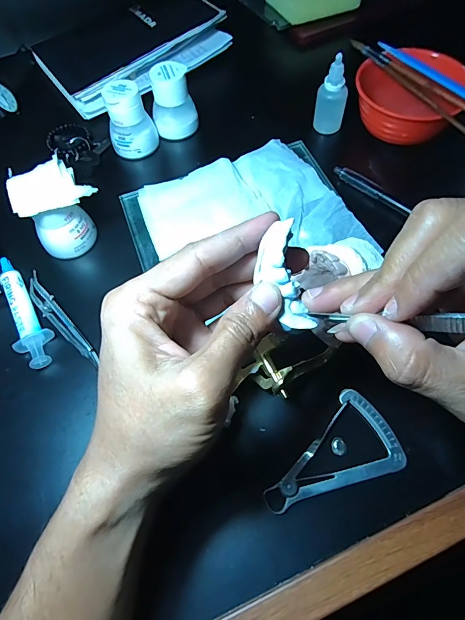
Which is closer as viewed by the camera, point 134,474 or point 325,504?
point 134,474

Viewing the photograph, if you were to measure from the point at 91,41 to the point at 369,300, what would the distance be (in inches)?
23.30

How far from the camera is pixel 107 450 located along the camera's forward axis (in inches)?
6.67

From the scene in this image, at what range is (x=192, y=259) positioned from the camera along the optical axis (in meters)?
0.182

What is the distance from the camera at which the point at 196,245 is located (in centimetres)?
18.5

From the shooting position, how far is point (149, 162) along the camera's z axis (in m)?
0.444

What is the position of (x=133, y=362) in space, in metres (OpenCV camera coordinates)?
(-0.044, 0.023, 0.169)

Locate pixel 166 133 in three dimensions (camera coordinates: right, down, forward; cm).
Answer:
(-7.5, -19.9, 42.9)

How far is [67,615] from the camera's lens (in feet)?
0.541

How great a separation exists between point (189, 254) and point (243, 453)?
0.166 meters

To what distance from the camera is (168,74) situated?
38.3cm

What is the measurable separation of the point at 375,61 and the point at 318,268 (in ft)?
0.893

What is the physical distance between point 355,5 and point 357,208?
31.0 cm

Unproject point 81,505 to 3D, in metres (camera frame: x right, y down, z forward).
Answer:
(-0.066, 0.086, 0.167)

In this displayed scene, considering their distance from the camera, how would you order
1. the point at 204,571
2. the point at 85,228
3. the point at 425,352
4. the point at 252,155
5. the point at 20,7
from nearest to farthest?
1. the point at 425,352
2. the point at 204,571
3. the point at 85,228
4. the point at 252,155
5. the point at 20,7

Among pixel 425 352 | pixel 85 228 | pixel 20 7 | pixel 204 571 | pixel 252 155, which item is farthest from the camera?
pixel 20 7

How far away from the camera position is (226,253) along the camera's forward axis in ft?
0.608

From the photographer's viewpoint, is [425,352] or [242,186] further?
[242,186]

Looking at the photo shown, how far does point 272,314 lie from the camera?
0.604 ft

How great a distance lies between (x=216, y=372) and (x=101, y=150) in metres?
0.357

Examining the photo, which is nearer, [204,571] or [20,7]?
[204,571]

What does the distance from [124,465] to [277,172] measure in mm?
298

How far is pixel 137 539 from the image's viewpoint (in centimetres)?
18.2
